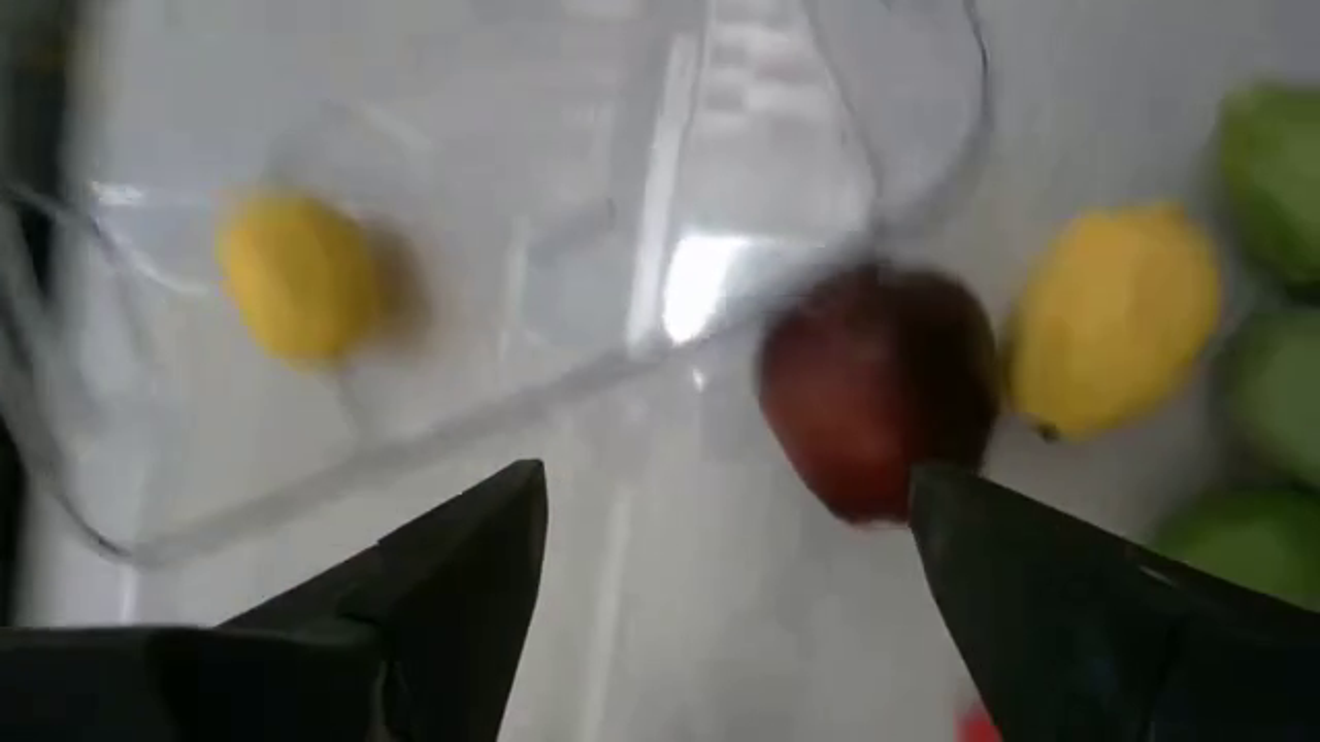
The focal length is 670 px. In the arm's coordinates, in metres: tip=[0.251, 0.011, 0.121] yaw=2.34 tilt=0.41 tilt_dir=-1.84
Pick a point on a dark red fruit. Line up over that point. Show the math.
Dark red fruit: at (877, 392)
Where the gripper would land: (767, 442)
Gap right in the picture: about 0.029 m
Gap up in the picture: about 0.015 m
Picture right, in the arm's axes = (cos(yaw), sin(yaw)) = (cos(2.34), sin(2.34)) = (-0.696, 0.718)
Picture up, in the arm's axes = (-sin(yaw), cos(yaw)) = (-0.718, -0.696)
Move = gap right * picture right + gap up * picture up = 0.029 * (-0.696, 0.718) + 0.015 * (-0.718, -0.696) = (-0.031, 0.010) m
Goal = tip + move = (0.251, 0.011) + (-0.031, 0.010) = (0.220, 0.021) m
Length of the move = sqrt((-0.031)^2 + 0.010^2) = 0.033 m
Lined up before moving (within 0.02 m)? 0.033 >= 0.02, so no
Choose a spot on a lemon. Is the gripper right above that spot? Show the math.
Lemon: at (1116, 310)
Where the gripper would land: (767, 442)
Gap right in the picture: about 0.092 m
Gap up in the picture: about 0.036 m
Picture right, in the arm's axes = (cos(yaw), sin(yaw)) = (cos(2.34), sin(2.34)) = (-0.696, 0.718)
Picture up, in the arm's axes = (-sin(yaw), cos(yaw)) = (-0.718, -0.696)
Move = gap right * picture right + gap up * picture up = 0.092 * (-0.696, 0.718) + 0.036 * (-0.718, -0.696) = (-0.090, 0.041) m
Goal = tip + move = (0.251, 0.011) + (-0.090, 0.041) = (0.161, 0.052) m
Length of the move = sqrt((-0.090)^2 + 0.041^2) = 0.099 m
Lined up (within 0.02 m)? 0.099 >= 0.02, so no
